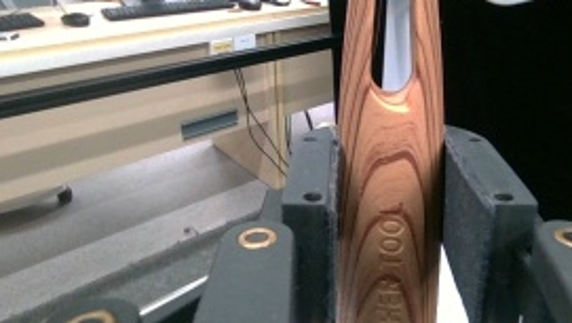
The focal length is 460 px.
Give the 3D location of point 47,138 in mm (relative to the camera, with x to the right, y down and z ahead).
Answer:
(-680, -69, 1402)

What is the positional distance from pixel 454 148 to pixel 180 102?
155.0 centimetres

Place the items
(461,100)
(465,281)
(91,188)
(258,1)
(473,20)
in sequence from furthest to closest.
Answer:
1. (91,188)
2. (258,1)
3. (461,100)
4. (473,20)
5. (465,281)

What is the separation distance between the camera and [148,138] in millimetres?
1569

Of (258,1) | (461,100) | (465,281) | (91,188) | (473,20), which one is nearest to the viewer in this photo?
(465,281)

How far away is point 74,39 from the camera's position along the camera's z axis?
1.348 meters

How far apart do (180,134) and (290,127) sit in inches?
18.09

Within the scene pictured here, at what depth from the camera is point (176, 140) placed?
63.98 inches

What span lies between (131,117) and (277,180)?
0.667m

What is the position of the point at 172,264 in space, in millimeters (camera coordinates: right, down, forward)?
(-377, 346, 1615)

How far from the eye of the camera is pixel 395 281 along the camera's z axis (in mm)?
97

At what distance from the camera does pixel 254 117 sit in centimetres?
175.6

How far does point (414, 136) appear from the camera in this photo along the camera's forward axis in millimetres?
91

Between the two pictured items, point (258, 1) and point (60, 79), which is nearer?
point (60, 79)

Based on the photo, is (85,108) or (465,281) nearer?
(465,281)

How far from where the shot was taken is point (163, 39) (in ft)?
4.640

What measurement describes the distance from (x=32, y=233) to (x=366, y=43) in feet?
6.504

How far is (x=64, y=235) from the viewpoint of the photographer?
179.3 cm

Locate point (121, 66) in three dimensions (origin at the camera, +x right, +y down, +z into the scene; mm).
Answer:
(-475, -279, 1387)

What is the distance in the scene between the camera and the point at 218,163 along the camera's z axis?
220.3 centimetres

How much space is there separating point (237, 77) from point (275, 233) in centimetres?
162.7

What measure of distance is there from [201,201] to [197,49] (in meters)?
0.687

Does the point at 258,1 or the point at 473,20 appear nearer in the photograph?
the point at 473,20
